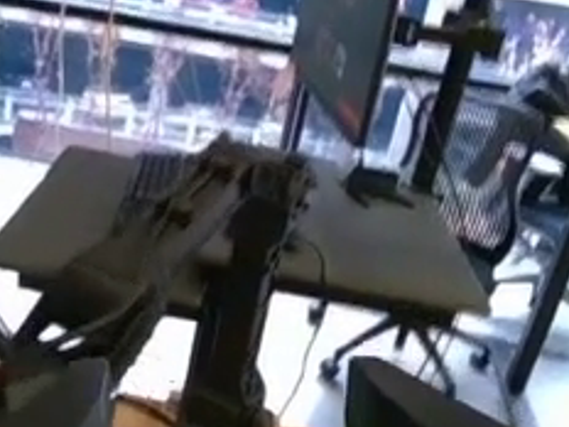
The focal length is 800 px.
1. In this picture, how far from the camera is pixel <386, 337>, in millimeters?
3282 mm.
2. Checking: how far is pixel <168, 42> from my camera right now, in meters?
3.916 m.
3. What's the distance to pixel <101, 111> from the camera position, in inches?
158.5 in.
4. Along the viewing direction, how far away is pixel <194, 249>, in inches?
23.5 in.
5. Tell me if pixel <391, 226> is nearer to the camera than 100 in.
Yes.
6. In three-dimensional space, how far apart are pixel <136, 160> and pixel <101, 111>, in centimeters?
235.1 cm.
